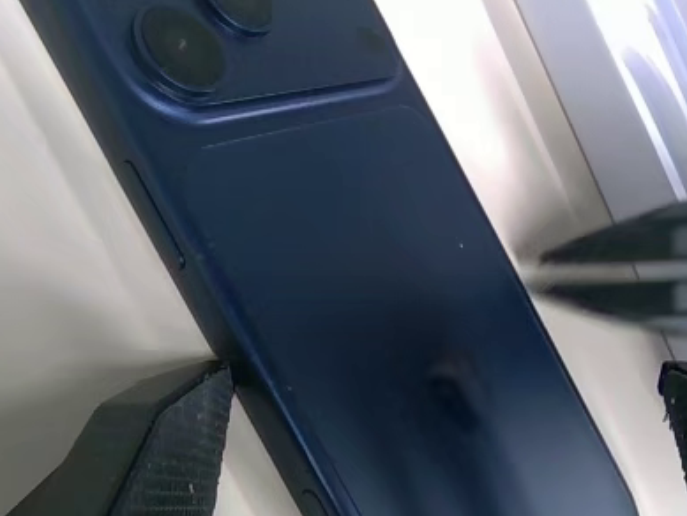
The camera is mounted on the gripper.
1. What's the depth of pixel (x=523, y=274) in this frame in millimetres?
171
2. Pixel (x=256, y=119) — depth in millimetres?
118
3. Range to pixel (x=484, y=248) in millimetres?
152
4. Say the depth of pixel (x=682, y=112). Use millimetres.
266
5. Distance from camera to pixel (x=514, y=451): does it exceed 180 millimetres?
no
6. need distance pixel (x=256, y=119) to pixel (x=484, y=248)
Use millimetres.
60
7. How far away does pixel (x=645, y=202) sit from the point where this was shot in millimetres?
213
